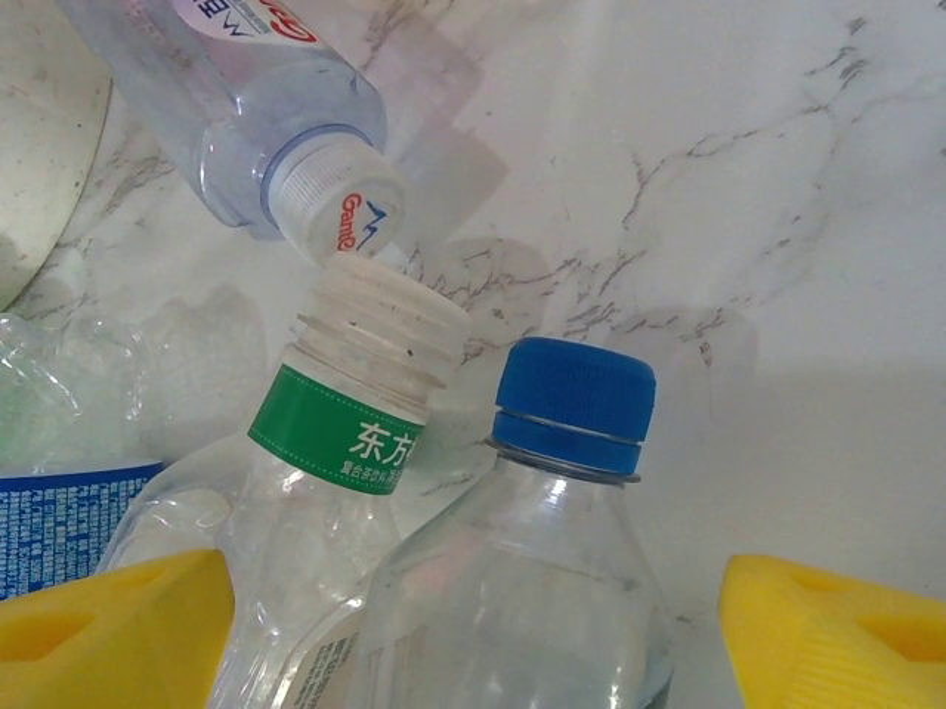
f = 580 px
### where's the blue label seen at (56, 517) relative to the fingertips? xyz in mm, axes x right, y down, z forward
(-112, 7, 62)

### What is the position of the plastic bottle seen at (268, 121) relative to the gripper's fingertip point, as x, y, z in mm with camera axes x right, y down, z forward?
(-50, -94, 48)

